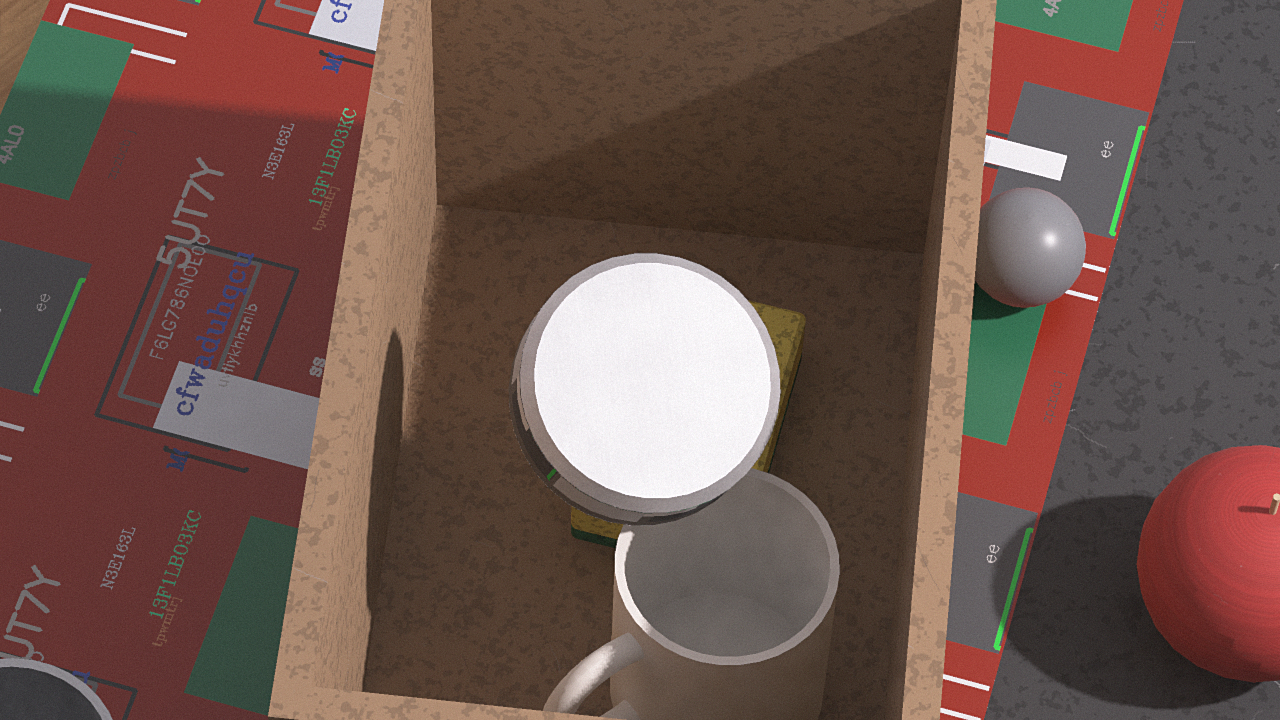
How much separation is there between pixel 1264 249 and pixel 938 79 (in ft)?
0.570

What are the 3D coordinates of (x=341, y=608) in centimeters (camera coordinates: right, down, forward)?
(-9.4, 7.9, 143.0)

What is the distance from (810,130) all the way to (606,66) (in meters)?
0.077

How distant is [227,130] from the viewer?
1658 millimetres

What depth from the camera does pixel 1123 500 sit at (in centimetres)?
159.0

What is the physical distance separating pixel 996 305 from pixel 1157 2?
0.488 ft

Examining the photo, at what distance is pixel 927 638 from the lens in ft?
4.495

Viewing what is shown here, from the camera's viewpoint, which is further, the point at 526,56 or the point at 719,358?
the point at 526,56

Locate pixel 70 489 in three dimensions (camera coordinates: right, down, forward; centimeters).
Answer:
(-19.9, 4.5, 158.2)

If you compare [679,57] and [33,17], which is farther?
[33,17]

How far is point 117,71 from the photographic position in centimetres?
167.0

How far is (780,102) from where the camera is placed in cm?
155.9

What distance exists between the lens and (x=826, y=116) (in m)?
1.564

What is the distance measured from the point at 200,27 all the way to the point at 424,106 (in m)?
0.166

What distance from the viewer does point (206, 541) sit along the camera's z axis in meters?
1.573

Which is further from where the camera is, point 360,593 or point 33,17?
point 33,17

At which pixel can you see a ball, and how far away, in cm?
[1028, 247], 159.4 cm

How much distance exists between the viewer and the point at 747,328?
4.785 feet
